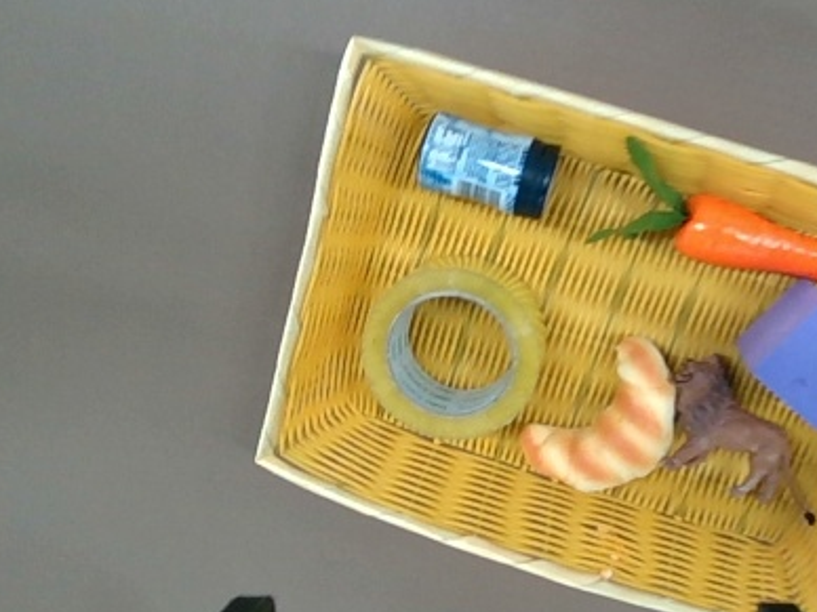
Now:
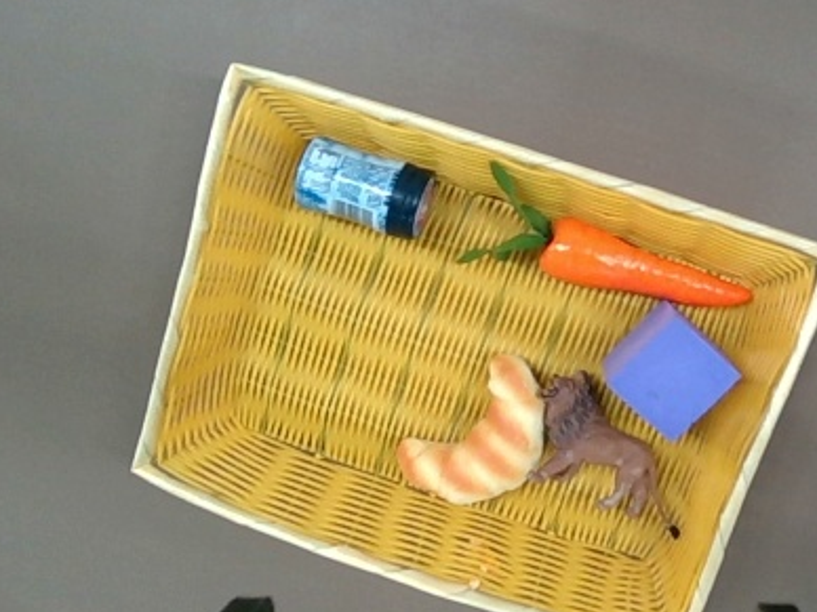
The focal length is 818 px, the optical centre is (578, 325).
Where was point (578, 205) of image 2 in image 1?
[717, 180]
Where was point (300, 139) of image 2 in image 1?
[416, 115]
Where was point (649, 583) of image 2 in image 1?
[782, 570]
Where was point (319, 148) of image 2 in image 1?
[442, 125]
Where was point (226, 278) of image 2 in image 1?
[344, 263]
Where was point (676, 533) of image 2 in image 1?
[812, 518]
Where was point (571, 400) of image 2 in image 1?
[707, 386]
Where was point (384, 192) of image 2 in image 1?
[513, 171]
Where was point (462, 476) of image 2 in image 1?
[592, 464]
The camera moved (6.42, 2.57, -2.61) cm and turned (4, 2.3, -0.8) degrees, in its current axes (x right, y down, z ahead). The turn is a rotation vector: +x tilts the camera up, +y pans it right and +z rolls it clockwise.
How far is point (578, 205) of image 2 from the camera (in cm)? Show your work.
In image 1: (717, 180)
Lens distortion: small
Without the rotation = (717, 180) rotated by (-4, -2.3, 0.8) degrees = (684, 241)
Shift in x = 684 − 578 = 106 px
Pixels from centre = 684 − 578 = 106 px
Depth = (focal length × move right − pixels from centre × move ahead) ÷ shift = (818 × 6.42 − 106 × (-2.61)) ÷ 106 = (5251.56 − (-276.66)) ÷ 106 = 5528.22 ÷ 106 = 52.2 cm
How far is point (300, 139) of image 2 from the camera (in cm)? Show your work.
In image 1: (416, 115)
Lens distortion: small
Without the rotation = (416, 115) rotated by (-4, -2.3, 0.8) degrees = (387, 171)
Shift in x = 387 − 300 = 87 px
Pixels from centre = 387 − 578 = -191 px
Depth = (focal length × move right − pixels from centre × move ahead) ÷ shift = (818 × 6.42 − (-191) × (-2.61)) ÷ 87 = (5251.56 − 498.51) ÷ 87 = 4753.05 ÷ 87 = 54.6 cm
